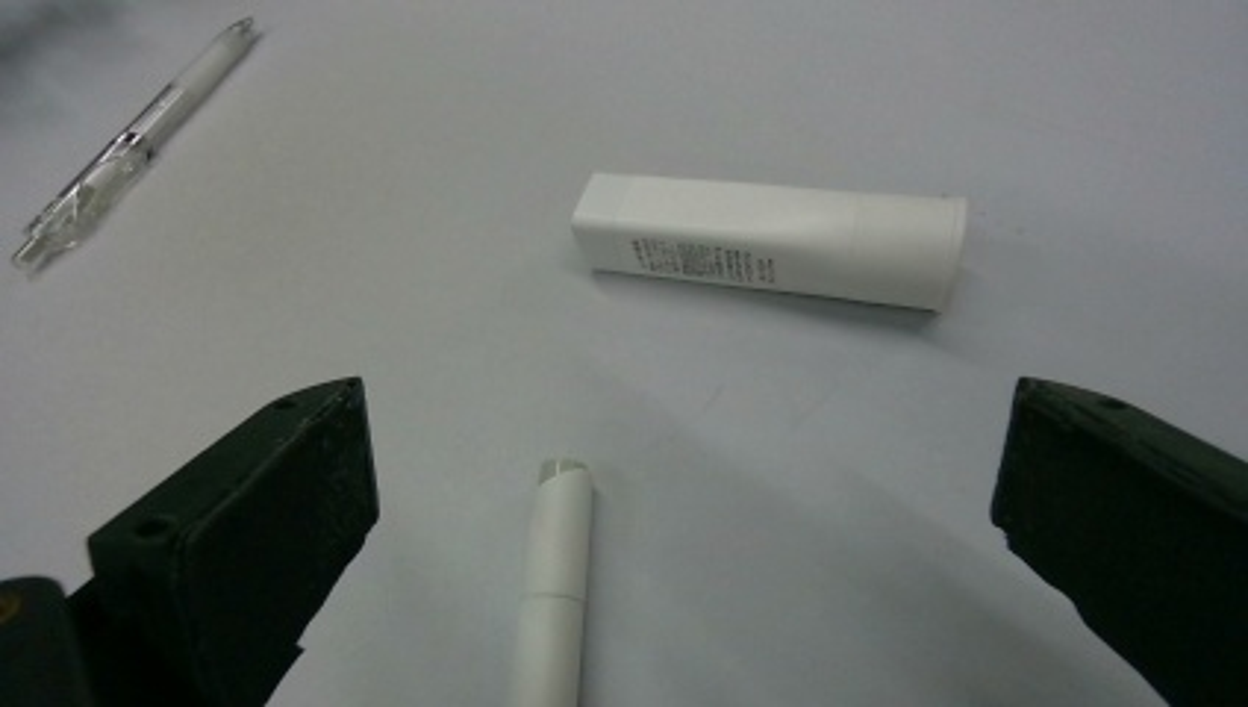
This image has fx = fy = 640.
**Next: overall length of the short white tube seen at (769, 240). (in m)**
0.087 meters

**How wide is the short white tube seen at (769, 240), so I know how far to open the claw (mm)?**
24 millimeters

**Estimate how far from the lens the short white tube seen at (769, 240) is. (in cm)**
14.1 centimeters

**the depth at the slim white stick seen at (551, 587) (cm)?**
12.1 centimeters

